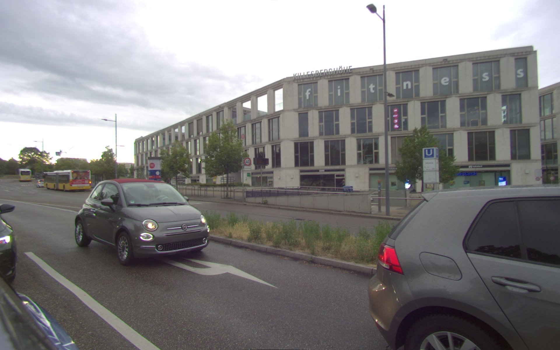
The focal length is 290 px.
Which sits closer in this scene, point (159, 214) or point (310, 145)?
point (159, 214)

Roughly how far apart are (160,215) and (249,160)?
1629 centimetres

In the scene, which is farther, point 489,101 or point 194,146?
point 194,146

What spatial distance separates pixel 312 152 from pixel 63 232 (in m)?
38.2

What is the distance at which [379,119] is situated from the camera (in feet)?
121

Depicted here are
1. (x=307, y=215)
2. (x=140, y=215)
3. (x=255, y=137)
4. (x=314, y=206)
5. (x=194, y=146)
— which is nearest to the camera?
(x=140, y=215)

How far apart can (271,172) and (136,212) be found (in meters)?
37.9

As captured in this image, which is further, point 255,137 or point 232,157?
point 255,137

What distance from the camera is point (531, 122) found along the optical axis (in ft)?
106

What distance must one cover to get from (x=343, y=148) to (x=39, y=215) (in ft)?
108

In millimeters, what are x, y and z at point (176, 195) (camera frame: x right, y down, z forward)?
(-2199, 468, 6466)

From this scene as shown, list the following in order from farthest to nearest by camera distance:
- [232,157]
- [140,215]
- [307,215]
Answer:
[232,157] > [307,215] > [140,215]

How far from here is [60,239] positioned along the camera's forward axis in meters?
7.40

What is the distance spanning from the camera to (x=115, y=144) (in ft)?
129

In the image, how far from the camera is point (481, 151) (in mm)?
33713

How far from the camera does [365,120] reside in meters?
37.8

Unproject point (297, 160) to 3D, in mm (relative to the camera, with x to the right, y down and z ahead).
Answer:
(3093, -1809, 40453)

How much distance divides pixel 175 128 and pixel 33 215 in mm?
60756

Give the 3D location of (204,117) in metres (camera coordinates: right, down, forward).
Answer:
(-14.60, -11.16, 59.20)

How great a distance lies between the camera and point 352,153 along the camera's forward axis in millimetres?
37930

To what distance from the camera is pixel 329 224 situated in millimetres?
11959

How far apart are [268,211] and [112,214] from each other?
1232cm

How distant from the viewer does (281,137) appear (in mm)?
41262
